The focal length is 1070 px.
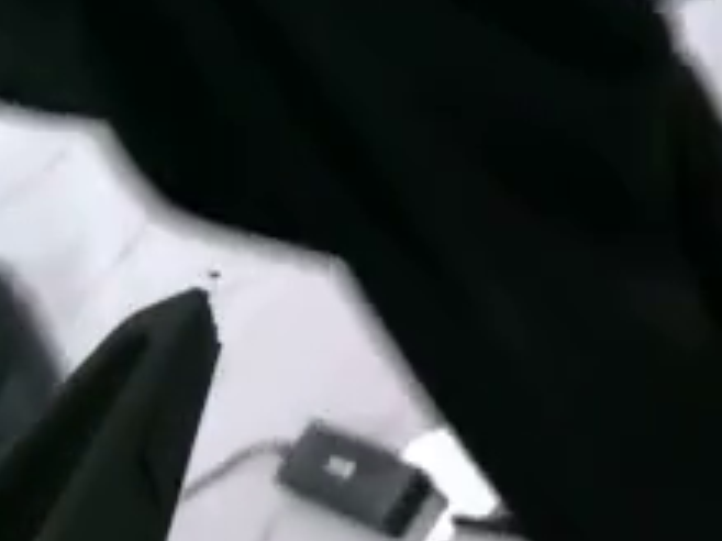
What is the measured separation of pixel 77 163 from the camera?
2.283 m

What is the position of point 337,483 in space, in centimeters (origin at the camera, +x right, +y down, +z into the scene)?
(-2.5, 26.8, 134.8)

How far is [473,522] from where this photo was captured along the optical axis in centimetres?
126.2

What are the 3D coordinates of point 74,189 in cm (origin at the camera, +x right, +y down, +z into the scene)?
(-54.9, -15.4, 222.6)

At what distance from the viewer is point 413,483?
4.260 feet

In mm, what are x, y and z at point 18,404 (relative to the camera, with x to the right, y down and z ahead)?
(-147, 60, 494)

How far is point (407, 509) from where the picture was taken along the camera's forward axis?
1.296 m

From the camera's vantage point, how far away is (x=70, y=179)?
225.2 centimetres

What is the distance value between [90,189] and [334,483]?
1060mm

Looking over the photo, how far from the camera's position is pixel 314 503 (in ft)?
4.477

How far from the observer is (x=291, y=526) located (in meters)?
1.403

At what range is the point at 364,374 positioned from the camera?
152.3 centimetres

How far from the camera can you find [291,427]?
1.521 metres

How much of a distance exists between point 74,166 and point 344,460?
1.158 m
